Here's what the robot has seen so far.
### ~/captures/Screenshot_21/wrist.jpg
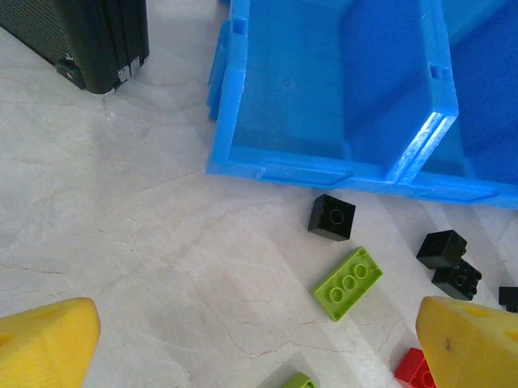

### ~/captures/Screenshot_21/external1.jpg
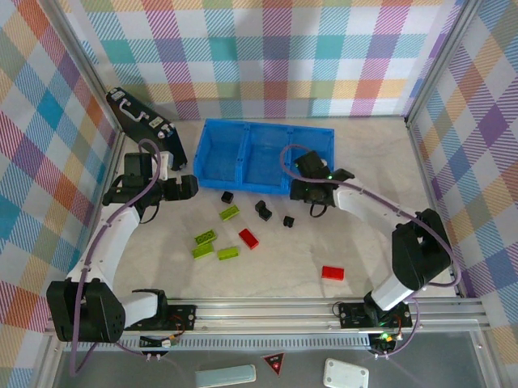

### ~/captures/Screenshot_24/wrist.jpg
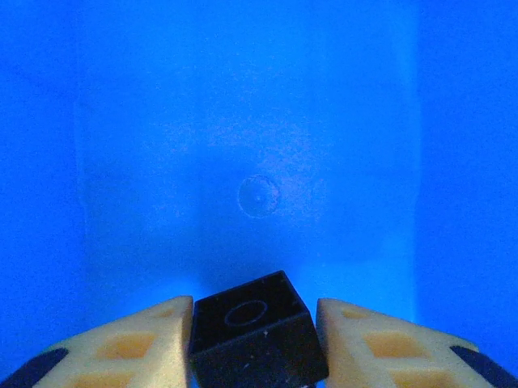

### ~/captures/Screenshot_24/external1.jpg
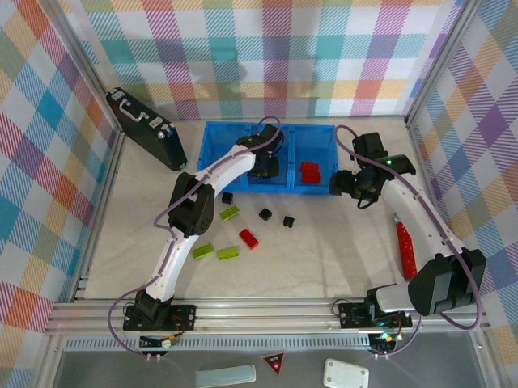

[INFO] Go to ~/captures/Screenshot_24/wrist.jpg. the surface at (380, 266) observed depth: 12.4 cm
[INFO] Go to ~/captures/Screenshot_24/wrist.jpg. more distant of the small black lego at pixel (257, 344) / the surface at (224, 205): the surface at (224, 205)
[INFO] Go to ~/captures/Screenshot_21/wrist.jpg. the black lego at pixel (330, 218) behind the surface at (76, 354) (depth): 19.1 cm
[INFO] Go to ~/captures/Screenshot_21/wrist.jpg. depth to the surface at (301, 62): 33.2 cm
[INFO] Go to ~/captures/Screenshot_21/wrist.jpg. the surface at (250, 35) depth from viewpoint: 32.3 cm
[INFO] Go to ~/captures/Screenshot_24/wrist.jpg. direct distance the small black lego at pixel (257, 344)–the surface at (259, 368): 0.6 cm
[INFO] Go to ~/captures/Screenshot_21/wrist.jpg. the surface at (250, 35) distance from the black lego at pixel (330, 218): 20.3 cm
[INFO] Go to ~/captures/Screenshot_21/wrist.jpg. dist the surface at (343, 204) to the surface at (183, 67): 19.5 cm
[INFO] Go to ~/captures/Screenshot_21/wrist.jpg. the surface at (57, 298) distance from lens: 22.7 cm
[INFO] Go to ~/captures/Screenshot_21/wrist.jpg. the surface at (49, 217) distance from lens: 23.6 cm
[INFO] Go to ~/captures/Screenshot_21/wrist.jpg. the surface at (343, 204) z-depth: 28.1 cm
